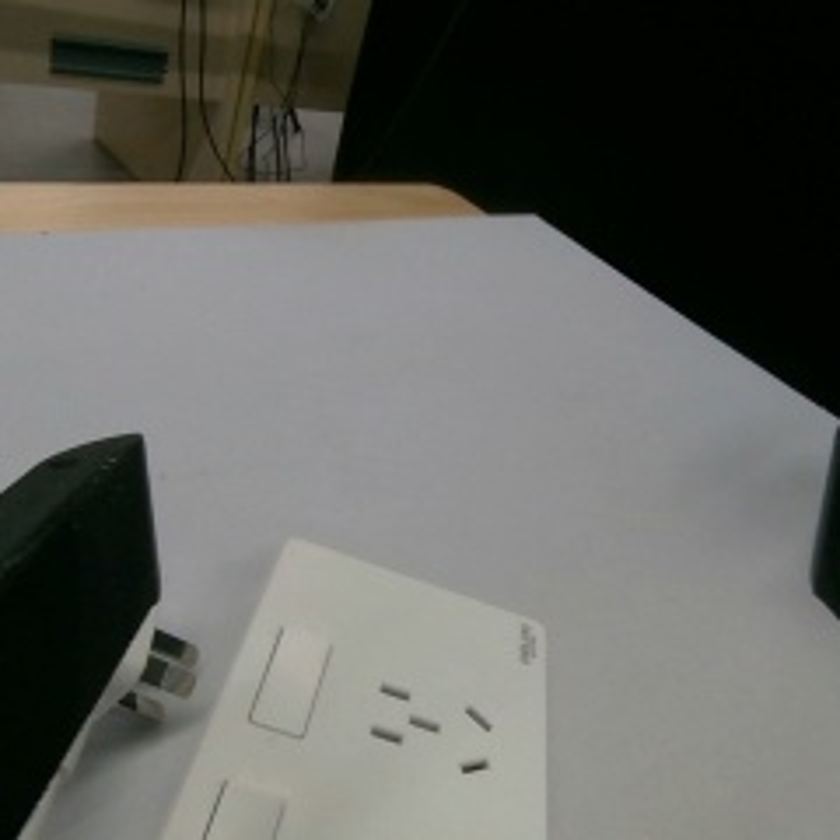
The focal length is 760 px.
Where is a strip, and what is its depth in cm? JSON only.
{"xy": [383, 719], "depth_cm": 18.8}
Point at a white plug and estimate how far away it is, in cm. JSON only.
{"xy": [159, 673], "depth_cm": 18.6}
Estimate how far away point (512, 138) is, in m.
1.215
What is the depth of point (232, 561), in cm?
24.3
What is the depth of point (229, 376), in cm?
32.1
